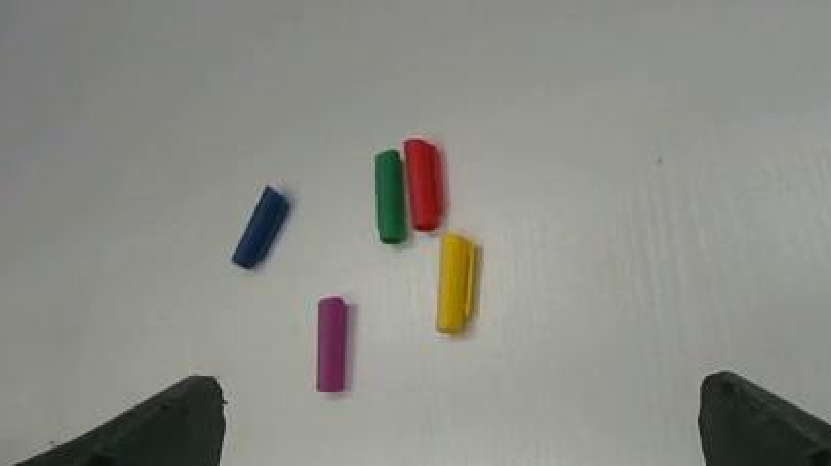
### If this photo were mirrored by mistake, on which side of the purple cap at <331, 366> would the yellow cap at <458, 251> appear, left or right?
left

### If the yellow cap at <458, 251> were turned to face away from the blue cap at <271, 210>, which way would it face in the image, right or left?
right

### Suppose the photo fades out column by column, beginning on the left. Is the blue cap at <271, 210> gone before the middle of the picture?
yes

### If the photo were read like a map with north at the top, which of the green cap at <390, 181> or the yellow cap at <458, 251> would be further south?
the yellow cap

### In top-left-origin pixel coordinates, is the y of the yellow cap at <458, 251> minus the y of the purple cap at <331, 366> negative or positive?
negative

